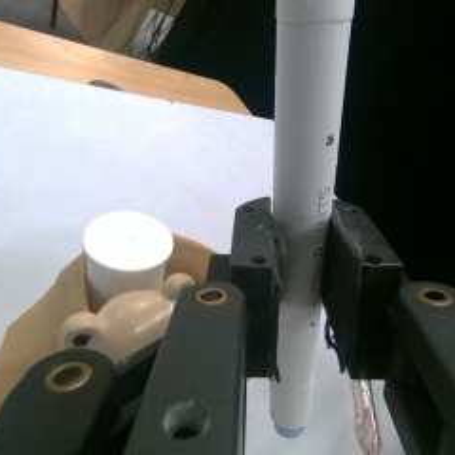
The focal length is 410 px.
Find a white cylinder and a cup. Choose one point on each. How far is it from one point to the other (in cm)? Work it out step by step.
White cylinder: pixel (313, 23), depth ≈ 7.7 cm
Cup: pixel (127, 237), depth ≈ 12.5 cm
Difference in the image plane ≈ 6.5 cm
Depth difference = 12.5 − 7.7 = 4.8 cm
Distance = √(difference in the image plane² + depth difference²) = √(6.5² + 4.8²) = 8.1 cm
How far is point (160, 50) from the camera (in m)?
1.539
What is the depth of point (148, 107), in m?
0.387
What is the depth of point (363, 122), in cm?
115.4
